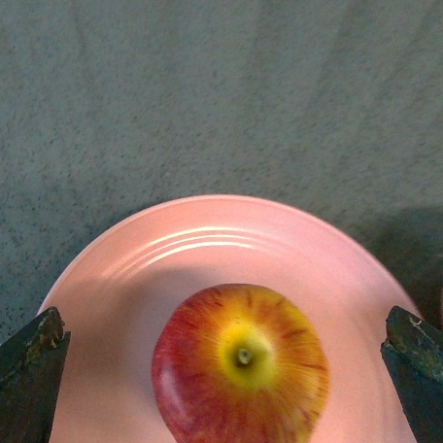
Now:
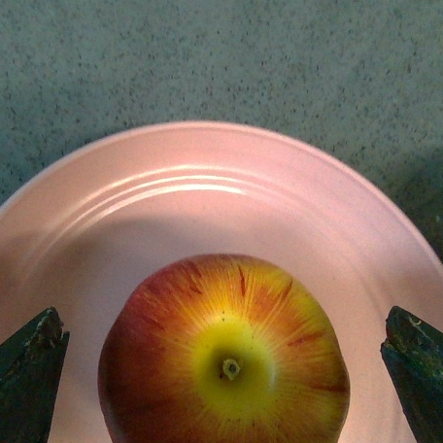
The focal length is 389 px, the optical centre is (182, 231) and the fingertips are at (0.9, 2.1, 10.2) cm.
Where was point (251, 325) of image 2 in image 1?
[256, 325]
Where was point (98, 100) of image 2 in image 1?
[137, 181]
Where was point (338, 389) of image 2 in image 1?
[318, 367]
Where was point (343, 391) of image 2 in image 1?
[322, 370]
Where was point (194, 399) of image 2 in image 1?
[220, 374]
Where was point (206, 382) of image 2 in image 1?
[228, 363]
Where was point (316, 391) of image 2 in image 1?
[303, 367]
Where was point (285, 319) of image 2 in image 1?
[279, 320]
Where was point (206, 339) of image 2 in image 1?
[226, 335]
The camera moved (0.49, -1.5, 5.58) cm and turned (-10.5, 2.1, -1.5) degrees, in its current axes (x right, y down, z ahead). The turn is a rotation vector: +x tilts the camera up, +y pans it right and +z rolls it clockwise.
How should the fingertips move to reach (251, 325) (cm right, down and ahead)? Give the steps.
In image 1: (256, 325)
Lens distortion: small
Corrected for the turn = (256, 325) rotated by (10.5, -2.1, 1.5) degrees = (238, 253)
Parallax in y = 253 − 325 = -72 px
Pixels from centre = 253 − 231 = 22 px
Depth = (focal length × move down − pixels from centre × move ahead) / parallax = (389 × (-1.5) − 22 × 5.58) / (-72) = (-583.5 − 122.76) / (-72) = -706.26 / (-72) = 9.8 cm
Right of the camera = (x − centre x) × depth / focal length = (251 − 182) × 9.8 / 389 = 1.7 cm
Down from the camera = (y − centre y) × depth / focal length = (325 − 231) × 9.8 / 389 = 2.4 cm
Offset = (right, down, depth) − fingertips = (1.7, 2.4, 9.8) − (0.9, 2.1, 10.2) = (0.8, 0.3, -0.4) cm
Would the fingertips close on that exact spot? yes
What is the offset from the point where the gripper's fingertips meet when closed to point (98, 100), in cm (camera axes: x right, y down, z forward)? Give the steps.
In image 1: (137, 181)
Lens distortion: small
Corrected for the turn = (137, 181) rotated by (10.5, -2.1, 1.5) degrees = (123, 104)
Parallax in x = 123 − 98 = 25 px
Pixels from centre = 123 − 182 = -59 px
Depth = (focal length × move right − pixels from centre × move ahead) / parallax = (389 × 0.49 − (-59) × 5.58) / 25 = (190.61 − (-329.22)) / 25 = 519.83 / 25 = 20.8 cm
Right of the camera = (x − centre x) × depth / focal length = (98 − 182) × 20.8 / 389 = -4.5 cm
Down from the camera = (y − centre y) × depth / focal length = (100 − 231) × 20.8 / 389 = -7.0 cm
Offset = (right, down, depth) − fingertips = (-4.5, -7.0, 20.8) − (0.9, 2.1, 10.2) = (-5.4, -9.1, 10.6) cm
Would the fingertips close on that exact spot? no
